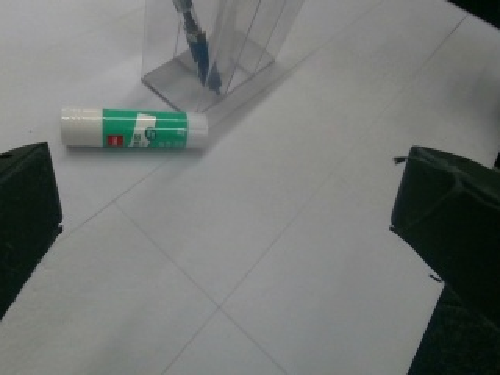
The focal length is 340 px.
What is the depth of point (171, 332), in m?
0.184
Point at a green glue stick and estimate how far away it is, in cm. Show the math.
Position in the image: (94, 128)
Edge pixels: (61, 126), (206, 132)
Size in the image = √((206 - 61)² + (132 - 126)²) = 145 px
Real size ≈ 9.4 cm
Depth = focal length × real size / size in the image = 340 × 9.4 / 145 = 22.0 cm
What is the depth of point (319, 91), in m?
0.317
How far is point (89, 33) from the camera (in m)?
0.292
